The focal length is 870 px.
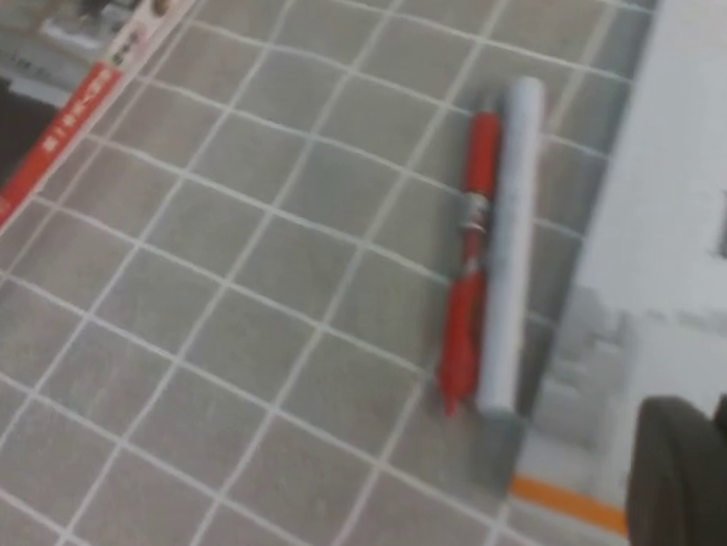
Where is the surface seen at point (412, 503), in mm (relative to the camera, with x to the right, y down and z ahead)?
(18, 84, 314)

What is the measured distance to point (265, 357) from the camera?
35.3 centimetres

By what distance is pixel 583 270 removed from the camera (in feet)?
1.075

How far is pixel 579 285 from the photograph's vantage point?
0.325 meters

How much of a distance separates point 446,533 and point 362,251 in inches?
4.87

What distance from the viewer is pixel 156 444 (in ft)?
1.128

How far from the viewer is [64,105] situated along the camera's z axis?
0.419 m

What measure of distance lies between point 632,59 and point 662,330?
14.0 centimetres

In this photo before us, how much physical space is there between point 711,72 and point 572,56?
0.208 feet

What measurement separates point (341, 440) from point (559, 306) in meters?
0.099

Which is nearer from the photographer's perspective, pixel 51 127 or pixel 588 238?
pixel 588 238

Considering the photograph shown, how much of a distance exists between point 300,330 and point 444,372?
6.5 cm

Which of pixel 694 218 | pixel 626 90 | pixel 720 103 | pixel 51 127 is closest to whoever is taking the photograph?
pixel 694 218

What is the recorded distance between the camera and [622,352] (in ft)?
1.015

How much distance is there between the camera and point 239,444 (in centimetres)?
33.7

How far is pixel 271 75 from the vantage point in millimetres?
428

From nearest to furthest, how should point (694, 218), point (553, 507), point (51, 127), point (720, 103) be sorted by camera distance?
point (553, 507)
point (694, 218)
point (720, 103)
point (51, 127)

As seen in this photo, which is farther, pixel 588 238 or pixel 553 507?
pixel 588 238

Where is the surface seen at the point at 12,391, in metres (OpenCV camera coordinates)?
(-0.148, 0.050, 0.368)

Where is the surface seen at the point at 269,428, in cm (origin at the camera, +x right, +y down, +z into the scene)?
(-3.7, 6.1, 33.8)

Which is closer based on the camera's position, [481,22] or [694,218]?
[694,218]

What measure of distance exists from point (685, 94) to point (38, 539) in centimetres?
31.0

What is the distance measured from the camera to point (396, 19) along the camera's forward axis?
43.0cm
